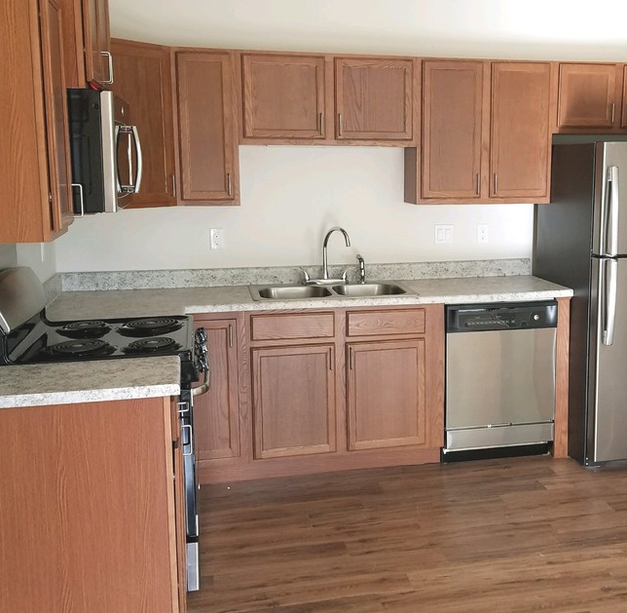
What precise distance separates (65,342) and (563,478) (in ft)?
8.07

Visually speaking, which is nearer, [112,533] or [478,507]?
[112,533]

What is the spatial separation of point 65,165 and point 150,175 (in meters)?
1.24

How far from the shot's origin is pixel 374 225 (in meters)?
4.27

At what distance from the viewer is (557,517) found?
335cm

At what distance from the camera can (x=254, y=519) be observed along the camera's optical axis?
342cm

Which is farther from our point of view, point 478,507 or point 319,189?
point 319,189

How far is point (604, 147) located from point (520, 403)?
4.51ft

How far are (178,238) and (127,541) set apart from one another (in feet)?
6.75

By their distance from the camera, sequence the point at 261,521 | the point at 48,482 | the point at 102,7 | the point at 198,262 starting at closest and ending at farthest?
the point at 48,482, the point at 102,7, the point at 261,521, the point at 198,262

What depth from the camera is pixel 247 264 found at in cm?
420

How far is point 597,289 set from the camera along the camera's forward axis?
373 centimetres

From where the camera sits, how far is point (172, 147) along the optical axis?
3702 mm

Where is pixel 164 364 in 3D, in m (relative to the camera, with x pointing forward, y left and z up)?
(2.54, 0.49, -0.19)

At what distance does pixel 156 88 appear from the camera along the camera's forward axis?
11.8ft

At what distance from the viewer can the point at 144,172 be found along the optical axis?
3548 mm

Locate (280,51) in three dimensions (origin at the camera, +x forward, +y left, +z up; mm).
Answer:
(3841, 165, 1299)

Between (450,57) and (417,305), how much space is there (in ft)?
4.46

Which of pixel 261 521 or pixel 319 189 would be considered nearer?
pixel 261 521

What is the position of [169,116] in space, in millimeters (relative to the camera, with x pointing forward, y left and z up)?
(3666, 689, 914)

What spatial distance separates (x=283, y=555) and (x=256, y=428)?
0.81 m

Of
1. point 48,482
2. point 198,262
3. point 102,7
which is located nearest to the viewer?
point 48,482

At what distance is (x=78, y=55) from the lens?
2380 millimetres
